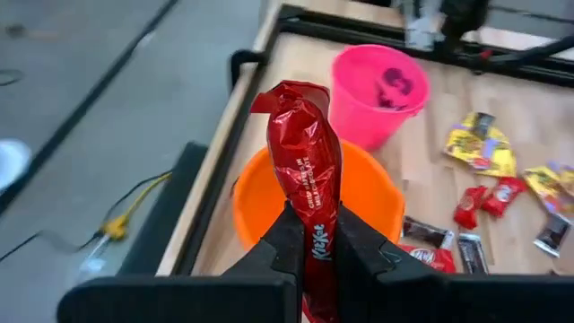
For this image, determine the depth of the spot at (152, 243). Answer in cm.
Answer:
114.1 centimetres.
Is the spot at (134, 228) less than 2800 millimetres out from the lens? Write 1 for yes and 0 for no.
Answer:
1
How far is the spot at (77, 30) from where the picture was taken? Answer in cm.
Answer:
190.5 centimetres.
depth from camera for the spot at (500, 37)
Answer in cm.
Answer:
70.4 centimetres.
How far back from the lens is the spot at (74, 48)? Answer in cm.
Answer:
180.7 centimetres.
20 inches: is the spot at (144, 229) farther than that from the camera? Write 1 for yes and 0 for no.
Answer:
1
